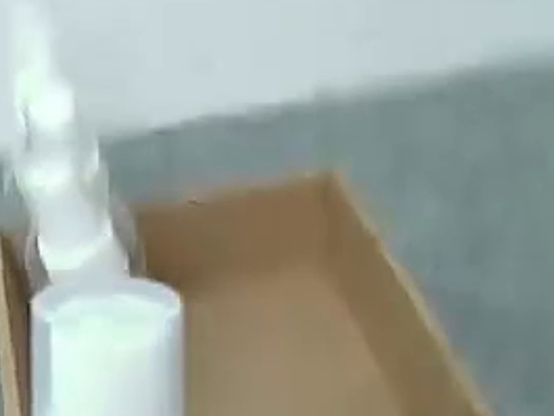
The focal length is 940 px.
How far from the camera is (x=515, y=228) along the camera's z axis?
1.743ft

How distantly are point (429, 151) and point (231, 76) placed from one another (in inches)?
5.58

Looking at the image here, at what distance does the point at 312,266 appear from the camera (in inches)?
18.81

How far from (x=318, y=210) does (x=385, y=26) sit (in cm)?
22.1

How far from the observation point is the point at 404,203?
55.0 centimetres

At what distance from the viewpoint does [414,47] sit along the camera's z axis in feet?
2.158

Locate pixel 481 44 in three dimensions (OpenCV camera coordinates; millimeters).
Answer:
(133, -106, 668)

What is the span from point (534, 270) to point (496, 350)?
0.064m

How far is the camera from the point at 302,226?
1.533 feet

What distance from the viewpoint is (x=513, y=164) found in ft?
1.897

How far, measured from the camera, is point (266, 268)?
0.473 meters

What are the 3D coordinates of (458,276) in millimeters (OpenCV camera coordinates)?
(92, 36, 500)

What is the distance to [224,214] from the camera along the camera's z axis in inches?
17.75

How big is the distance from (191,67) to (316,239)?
20.6cm

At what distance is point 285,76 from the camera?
2.134 ft

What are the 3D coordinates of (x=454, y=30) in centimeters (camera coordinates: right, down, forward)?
(11.4, -11.4, 65.8)
